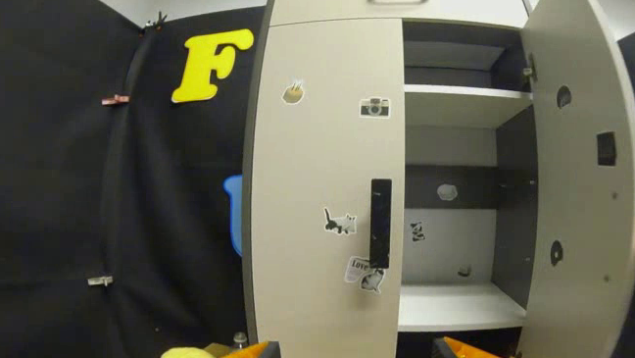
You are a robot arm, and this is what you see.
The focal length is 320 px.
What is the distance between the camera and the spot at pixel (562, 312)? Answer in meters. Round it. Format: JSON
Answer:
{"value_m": 0.29}
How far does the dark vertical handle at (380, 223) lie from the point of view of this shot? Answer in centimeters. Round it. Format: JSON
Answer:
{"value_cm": 44}
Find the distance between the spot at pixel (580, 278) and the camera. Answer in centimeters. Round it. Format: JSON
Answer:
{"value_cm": 27}
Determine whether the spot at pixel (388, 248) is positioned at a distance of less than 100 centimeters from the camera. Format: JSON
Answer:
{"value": true}
